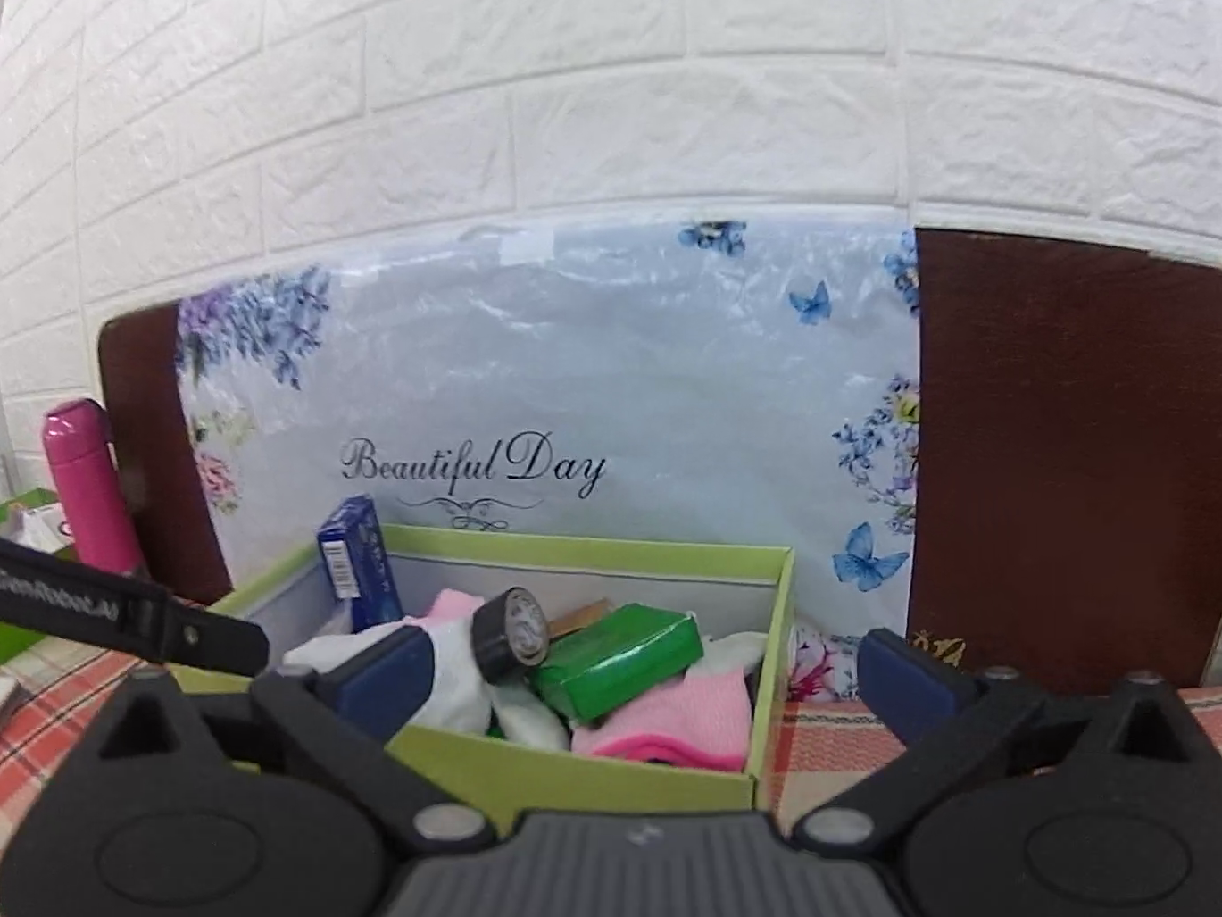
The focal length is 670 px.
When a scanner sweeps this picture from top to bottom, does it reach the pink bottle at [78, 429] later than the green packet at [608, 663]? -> No.
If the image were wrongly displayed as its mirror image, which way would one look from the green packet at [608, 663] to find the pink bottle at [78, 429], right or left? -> Right.
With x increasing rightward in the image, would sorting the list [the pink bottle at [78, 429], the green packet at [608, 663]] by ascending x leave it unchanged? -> Yes.
